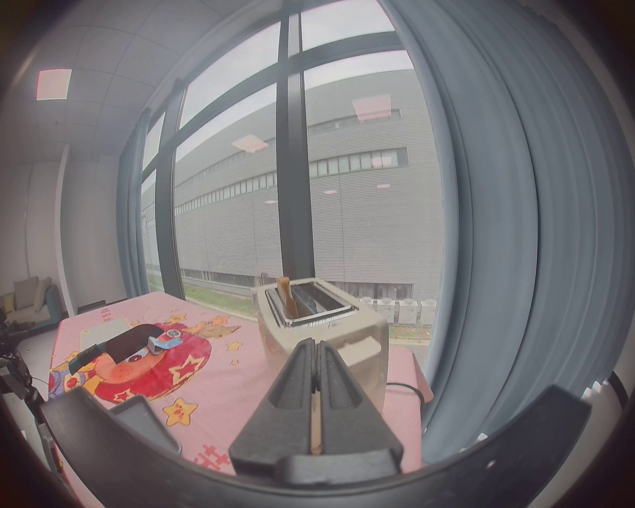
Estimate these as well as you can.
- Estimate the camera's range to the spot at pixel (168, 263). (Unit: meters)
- 1.271 meters
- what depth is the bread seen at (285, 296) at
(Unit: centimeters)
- 21.5 centimeters
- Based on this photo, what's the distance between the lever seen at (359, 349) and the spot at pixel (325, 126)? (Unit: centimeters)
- 81.7 centimeters
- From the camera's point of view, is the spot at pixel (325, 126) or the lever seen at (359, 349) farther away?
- The spot at pixel (325, 126)
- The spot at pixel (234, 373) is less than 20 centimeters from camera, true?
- No
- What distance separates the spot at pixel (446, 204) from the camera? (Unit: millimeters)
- 377 millimeters
